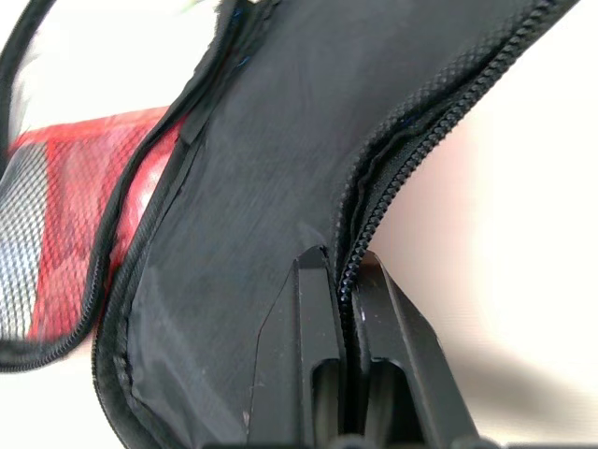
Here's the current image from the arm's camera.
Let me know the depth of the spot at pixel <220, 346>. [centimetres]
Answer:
About 12.6 centimetres.
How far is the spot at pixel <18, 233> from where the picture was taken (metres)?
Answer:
Maybe 0.178 metres.
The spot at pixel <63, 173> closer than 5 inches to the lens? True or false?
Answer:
false
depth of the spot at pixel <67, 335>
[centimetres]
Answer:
15.6 centimetres or so.
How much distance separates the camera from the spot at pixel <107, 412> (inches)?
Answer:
It's about 5.5 inches away.
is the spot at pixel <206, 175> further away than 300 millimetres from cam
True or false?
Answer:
false
